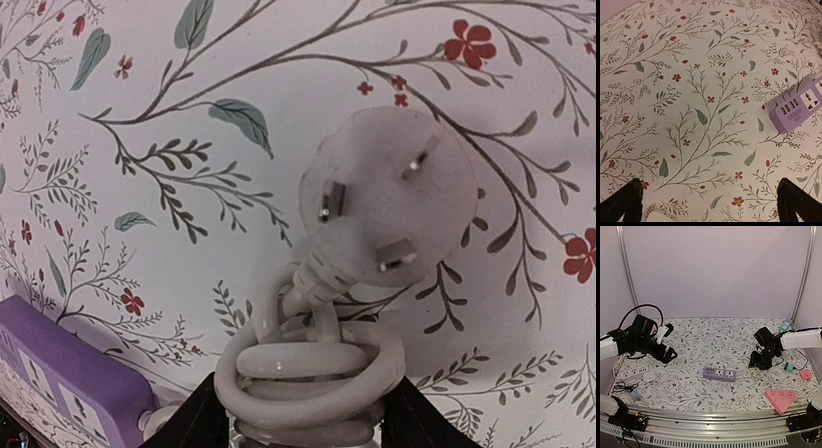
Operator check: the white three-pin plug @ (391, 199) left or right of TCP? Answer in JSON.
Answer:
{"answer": "right"}
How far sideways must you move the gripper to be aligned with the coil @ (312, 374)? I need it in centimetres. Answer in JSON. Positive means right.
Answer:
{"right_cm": 0.2}
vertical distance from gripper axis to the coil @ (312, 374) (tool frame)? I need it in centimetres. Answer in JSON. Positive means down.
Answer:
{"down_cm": -1.7}
